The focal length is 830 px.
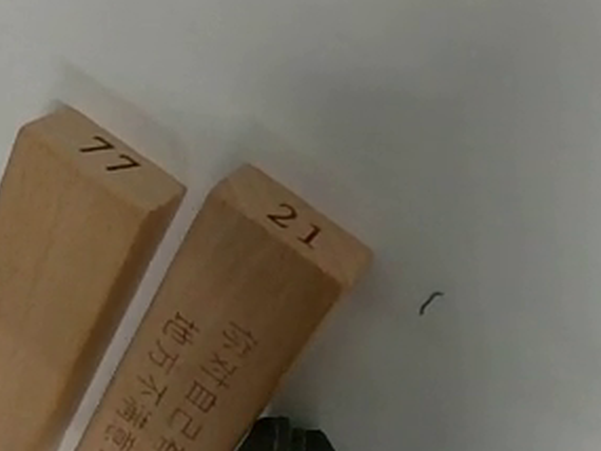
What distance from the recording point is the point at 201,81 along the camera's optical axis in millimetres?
132

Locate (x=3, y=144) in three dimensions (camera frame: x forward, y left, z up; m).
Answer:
(0.149, 0.053, 0.014)

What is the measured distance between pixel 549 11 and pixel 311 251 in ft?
0.148

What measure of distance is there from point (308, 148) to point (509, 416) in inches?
2.10

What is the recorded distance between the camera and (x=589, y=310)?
121mm

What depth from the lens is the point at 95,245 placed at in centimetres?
13.2

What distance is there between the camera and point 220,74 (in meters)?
0.130

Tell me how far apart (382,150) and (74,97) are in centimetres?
5.3

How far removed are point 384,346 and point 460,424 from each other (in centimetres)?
1.8

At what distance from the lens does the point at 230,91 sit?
0.130 m

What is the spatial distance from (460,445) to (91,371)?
0.067 metres

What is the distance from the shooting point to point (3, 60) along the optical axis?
5.63 inches

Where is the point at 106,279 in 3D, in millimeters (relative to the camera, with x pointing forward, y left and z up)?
(133, 31, -9)

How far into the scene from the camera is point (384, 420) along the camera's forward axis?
140 mm

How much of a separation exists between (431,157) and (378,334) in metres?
0.031

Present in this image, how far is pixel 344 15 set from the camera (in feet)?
0.395

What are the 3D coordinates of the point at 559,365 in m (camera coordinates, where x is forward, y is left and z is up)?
(0.126, -0.040, -0.022)

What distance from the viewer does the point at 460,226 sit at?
12.4 centimetres
